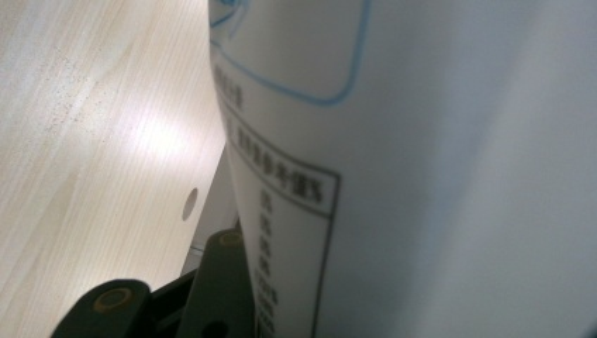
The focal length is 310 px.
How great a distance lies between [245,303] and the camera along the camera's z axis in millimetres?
70

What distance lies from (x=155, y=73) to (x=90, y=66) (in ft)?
0.249

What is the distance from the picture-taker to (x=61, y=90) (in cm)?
15.8

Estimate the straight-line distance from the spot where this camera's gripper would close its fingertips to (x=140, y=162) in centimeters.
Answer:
22.9

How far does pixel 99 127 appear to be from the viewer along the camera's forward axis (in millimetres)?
201

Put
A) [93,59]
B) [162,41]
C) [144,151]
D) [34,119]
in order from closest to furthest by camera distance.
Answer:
[34,119] → [93,59] → [162,41] → [144,151]

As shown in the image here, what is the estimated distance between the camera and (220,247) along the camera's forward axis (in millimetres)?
87

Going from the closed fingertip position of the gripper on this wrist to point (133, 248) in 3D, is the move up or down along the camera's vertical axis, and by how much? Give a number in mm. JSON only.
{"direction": "down", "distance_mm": 83}

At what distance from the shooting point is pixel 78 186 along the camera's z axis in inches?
7.97

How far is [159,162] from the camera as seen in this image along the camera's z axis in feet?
1.067

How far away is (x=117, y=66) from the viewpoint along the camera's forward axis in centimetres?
19.5

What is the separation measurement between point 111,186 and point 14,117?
0.118 m

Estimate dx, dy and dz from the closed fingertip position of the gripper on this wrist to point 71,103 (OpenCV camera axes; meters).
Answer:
(-0.134, -0.043, 0.055)

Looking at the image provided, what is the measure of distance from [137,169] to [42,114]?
0.131 meters

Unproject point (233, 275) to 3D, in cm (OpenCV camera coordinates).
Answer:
(-1.7, 2.7, 7.8)

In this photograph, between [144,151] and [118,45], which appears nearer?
[118,45]

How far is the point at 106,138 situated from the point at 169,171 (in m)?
0.156

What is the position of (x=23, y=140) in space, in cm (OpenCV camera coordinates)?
(-13.2, -1.4, 14.6)

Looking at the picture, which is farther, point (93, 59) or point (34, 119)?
point (93, 59)

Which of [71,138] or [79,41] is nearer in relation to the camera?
[79,41]

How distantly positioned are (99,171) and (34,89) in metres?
0.090

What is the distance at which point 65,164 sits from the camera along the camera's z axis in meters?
0.182

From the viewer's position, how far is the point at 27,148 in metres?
0.150

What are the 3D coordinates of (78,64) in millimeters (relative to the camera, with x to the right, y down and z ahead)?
(-117, -56, 162)

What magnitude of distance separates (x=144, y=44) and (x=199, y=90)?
0.144 meters

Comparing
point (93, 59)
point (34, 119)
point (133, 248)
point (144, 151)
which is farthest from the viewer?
point (133, 248)
